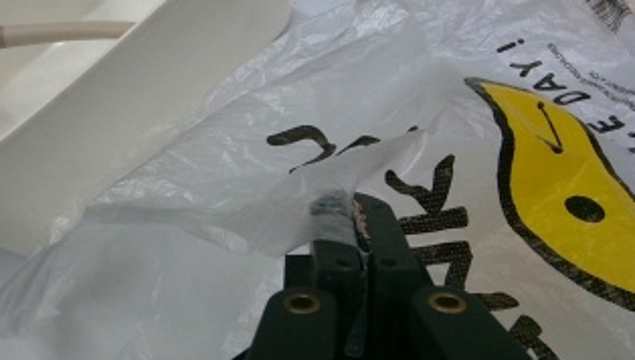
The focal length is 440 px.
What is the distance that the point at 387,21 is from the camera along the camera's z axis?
0.282 metres

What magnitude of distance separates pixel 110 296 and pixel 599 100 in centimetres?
29.7

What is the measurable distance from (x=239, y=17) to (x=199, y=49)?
3.6 centimetres

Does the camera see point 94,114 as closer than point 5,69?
Yes

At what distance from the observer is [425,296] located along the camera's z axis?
7.2 centimetres

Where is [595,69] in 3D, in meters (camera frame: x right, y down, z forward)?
(0.160, -0.063, 0.257)

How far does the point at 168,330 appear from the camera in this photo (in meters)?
0.232

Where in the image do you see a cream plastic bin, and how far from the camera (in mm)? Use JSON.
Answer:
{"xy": [110, 98], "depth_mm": 230}

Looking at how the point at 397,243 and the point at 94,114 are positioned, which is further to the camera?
the point at 94,114

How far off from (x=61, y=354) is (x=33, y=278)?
0.176ft

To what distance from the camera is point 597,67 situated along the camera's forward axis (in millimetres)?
258

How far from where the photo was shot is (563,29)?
270 mm

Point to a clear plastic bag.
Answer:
[484,106]

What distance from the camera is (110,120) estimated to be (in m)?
0.239

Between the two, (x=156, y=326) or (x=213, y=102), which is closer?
(x=156, y=326)

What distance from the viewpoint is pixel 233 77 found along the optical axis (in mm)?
296

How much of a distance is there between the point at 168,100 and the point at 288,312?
0.744 ft

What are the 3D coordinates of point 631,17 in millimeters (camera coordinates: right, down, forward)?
(188, -98, 269)

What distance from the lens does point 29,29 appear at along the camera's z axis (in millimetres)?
287
